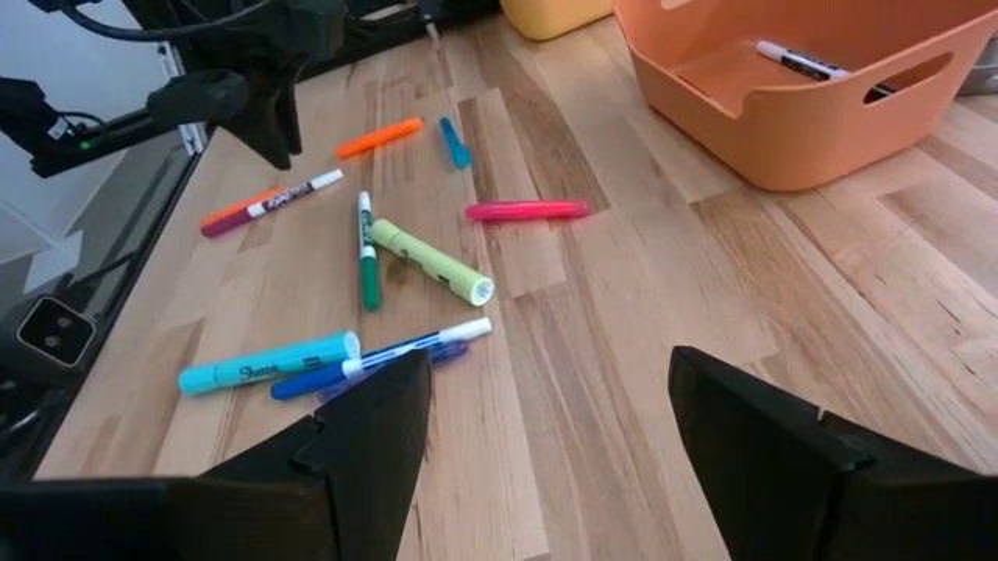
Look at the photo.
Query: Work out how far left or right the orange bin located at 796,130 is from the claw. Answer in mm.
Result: The TCP must translate sideways to align with the orange bin located at 796,130, by 136 mm right.
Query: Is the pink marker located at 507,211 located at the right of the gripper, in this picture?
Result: No
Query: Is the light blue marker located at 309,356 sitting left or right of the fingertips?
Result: Measured against the claw, the light blue marker located at 309,356 lies left.
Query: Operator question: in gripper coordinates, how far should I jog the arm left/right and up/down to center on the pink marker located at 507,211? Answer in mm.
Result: The in-plane displacement from the gripper axis to the pink marker located at 507,211 amounts to 12 mm left and 23 mm down.
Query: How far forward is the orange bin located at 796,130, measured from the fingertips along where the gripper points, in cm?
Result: The gripper's remaining advance to be level with the orange bin located at 796,130 is 17 cm.
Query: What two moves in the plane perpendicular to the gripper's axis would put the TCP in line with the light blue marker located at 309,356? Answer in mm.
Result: The in-plane displacement from the gripper axis to the light blue marker located at 309,356 amounts to 131 mm left and 94 mm down.
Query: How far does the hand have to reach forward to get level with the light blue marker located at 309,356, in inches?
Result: The gripper's remaining advance to be level with the light blue marker located at 309,356 is 7 in.
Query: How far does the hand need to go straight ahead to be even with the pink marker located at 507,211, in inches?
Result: For the fingertips to be even with the pink marker located at 507,211, the arm must advance 10 in.
